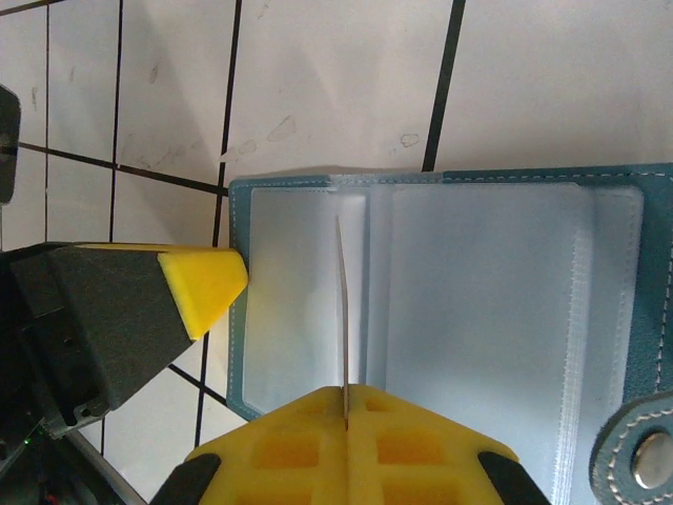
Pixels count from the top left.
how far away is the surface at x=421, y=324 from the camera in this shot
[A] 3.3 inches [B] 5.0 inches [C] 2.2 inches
[B] 5.0 inches

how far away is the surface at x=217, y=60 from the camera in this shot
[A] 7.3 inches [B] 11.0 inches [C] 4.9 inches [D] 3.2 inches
[A] 7.3 inches

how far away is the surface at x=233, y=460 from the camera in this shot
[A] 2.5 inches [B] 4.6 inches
[A] 2.5 inches

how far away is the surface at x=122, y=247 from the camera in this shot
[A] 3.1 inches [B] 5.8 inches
[B] 5.8 inches

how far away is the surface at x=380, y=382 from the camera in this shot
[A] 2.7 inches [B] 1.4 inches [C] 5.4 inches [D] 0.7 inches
[C] 5.4 inches

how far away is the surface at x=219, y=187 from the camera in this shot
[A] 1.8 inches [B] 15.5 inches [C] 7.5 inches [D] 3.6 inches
[C] 7.5 inches

